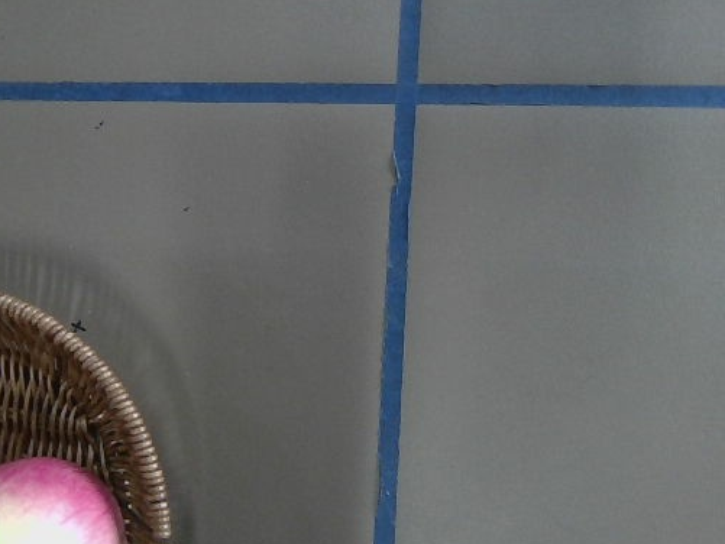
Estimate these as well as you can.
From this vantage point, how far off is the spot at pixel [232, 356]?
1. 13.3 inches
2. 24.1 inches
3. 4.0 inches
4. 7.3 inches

1

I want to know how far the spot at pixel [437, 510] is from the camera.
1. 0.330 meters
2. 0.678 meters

1

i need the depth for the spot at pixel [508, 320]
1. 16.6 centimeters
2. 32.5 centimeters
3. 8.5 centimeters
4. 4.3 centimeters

2

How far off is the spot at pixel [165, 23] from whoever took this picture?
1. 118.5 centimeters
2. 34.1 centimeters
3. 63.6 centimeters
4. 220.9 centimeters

2

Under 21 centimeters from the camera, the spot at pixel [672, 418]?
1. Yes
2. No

2

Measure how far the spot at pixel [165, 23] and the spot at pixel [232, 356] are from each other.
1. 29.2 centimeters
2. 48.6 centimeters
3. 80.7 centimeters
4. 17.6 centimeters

4

